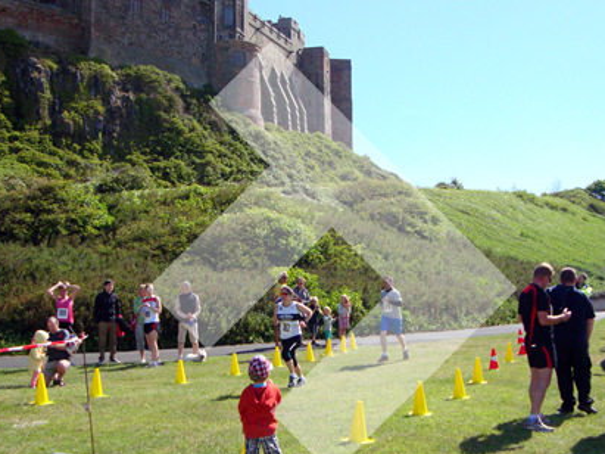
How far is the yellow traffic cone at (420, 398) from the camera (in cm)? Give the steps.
Opposite edges: (421, 381), (412, 416)
Actual span: about 40.9 cm
Span in the image = sqrt((421 - 412)^2 + (416 - 381)^2) = 36 px
Focal length: about 580 px
Depth = focal length * actual span / span in the image = 580 * 40.9 / 36 = 658.9 cm
